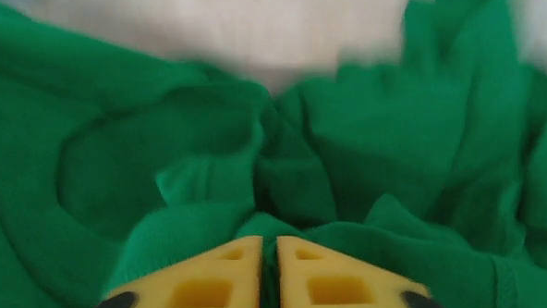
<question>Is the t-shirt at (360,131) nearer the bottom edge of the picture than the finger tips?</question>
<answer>No.</answer>
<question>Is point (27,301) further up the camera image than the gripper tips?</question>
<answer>No.</answer>
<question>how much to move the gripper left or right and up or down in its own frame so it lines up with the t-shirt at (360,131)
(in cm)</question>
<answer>Move the gripper 6.0 cm to the right and 3.9 cm down.</answer>
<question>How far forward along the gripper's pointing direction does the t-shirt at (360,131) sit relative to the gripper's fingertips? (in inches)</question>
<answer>The t-shirt at (360,131) is 5.5 in ahead.</answer>
